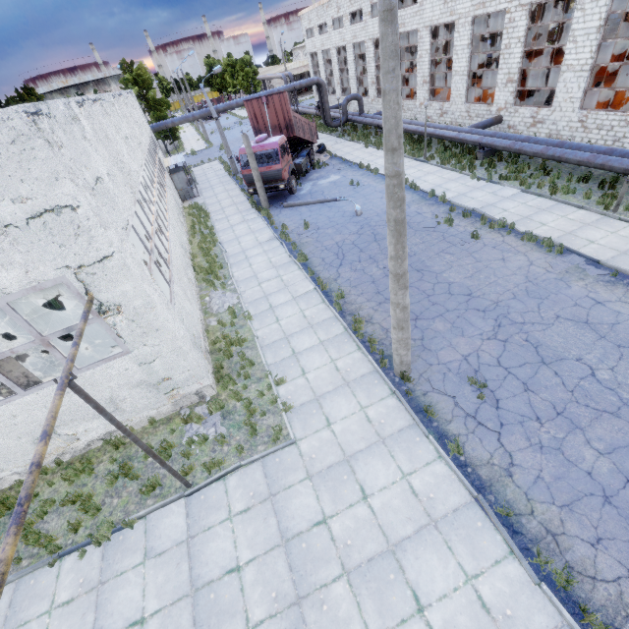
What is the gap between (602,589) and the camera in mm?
5266

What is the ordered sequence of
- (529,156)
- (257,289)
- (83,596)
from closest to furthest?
(83,596) < (257,289) < (529,156)

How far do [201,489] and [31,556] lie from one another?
4210 millimetres

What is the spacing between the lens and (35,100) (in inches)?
1067

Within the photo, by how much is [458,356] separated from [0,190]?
11077 millimetres

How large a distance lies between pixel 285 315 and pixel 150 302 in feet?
18.2

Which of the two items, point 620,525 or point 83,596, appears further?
point 83,596

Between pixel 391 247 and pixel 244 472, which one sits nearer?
pixel 391 247

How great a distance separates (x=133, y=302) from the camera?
754cm

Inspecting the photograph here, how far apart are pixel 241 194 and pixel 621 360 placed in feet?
80.4

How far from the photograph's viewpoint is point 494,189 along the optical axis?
16.8m

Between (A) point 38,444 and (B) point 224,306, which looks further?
(B) point 224,306

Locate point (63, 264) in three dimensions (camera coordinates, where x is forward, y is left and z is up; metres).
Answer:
(6.57, 5.24, 1.04)

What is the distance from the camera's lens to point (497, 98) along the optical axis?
22.2 meters

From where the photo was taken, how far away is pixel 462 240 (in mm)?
13789

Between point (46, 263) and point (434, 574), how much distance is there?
971cm

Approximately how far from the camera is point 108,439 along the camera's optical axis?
31.2 ft

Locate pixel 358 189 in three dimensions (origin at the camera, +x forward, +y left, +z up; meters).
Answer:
(20.86, -2.90, 8.31)

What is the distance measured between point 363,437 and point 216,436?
3.90m

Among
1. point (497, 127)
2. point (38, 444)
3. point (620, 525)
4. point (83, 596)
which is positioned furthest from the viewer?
point (497, 127)

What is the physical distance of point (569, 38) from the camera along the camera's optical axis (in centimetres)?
1716

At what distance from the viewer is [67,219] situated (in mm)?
6164

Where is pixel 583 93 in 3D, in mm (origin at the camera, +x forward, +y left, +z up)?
(17641, -15077, 12376)
